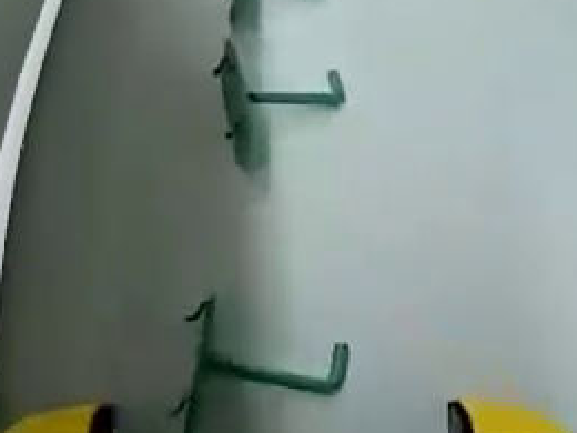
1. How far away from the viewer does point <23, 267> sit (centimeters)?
13.7 centimeters
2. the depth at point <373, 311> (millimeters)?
136 millimeters
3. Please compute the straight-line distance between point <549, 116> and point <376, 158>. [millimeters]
78 millimeters
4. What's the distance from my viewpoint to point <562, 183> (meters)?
0.153 meters
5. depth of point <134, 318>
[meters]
0.133 meters
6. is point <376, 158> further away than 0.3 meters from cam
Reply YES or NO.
NO
